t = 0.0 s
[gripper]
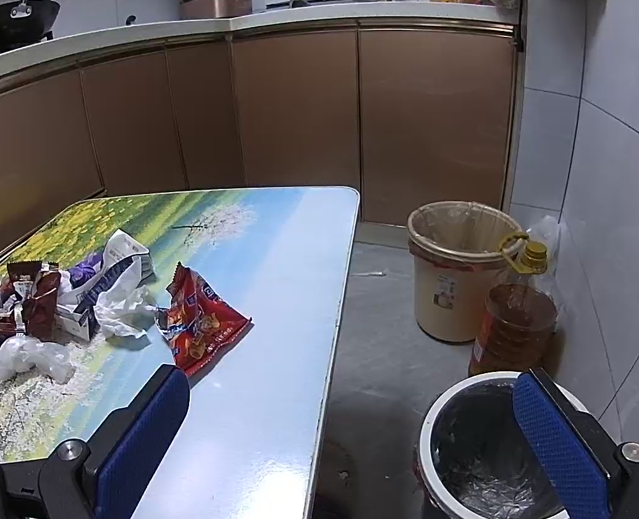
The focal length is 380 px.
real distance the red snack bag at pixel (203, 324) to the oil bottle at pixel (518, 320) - 575 mm
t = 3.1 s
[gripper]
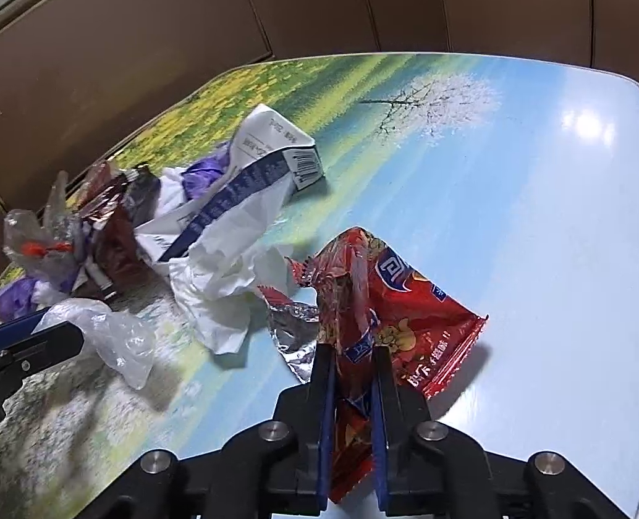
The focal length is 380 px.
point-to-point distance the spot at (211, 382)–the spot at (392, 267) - 107 mm
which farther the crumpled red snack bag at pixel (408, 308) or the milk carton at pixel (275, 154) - the milk carton
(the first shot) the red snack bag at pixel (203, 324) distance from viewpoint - 297 mm
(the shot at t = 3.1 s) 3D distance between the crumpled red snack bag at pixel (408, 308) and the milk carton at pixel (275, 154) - 140 mm
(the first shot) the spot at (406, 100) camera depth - 1018 mm
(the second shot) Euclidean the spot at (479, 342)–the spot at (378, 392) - 73 mm
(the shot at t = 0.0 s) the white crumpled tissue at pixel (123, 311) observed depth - 313 mm
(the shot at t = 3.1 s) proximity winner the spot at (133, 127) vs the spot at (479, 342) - the spot at (479, 342)
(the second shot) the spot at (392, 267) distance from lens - 129 mm
